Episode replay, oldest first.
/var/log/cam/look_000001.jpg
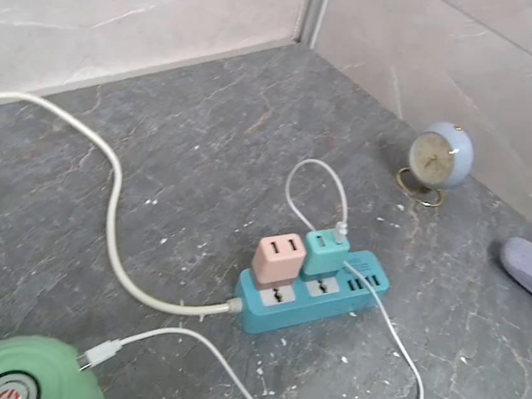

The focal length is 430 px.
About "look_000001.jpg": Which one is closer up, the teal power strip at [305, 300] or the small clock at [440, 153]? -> teal power strip
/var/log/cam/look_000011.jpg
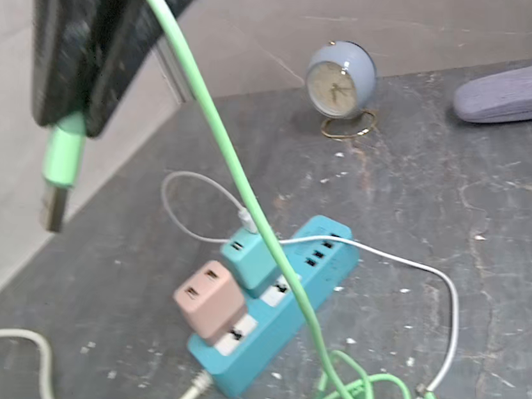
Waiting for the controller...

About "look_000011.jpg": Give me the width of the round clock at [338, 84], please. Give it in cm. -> 9.1
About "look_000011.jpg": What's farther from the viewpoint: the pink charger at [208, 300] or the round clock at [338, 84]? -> round clock
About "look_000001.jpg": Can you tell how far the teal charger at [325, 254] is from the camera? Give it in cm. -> 40.4
